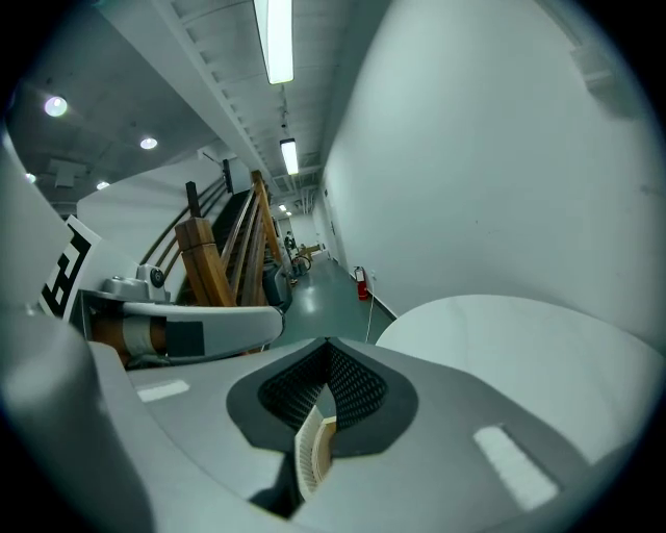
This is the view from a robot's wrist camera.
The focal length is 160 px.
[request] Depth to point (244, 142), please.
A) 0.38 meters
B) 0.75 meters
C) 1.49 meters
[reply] C
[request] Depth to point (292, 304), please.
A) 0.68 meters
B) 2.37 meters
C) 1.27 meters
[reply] B
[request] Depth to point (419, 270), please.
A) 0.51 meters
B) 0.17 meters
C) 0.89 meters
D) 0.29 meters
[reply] C
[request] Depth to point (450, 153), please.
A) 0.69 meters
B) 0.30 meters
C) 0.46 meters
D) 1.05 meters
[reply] C
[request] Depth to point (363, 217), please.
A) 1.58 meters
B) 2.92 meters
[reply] A
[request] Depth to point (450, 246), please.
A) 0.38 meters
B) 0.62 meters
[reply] B
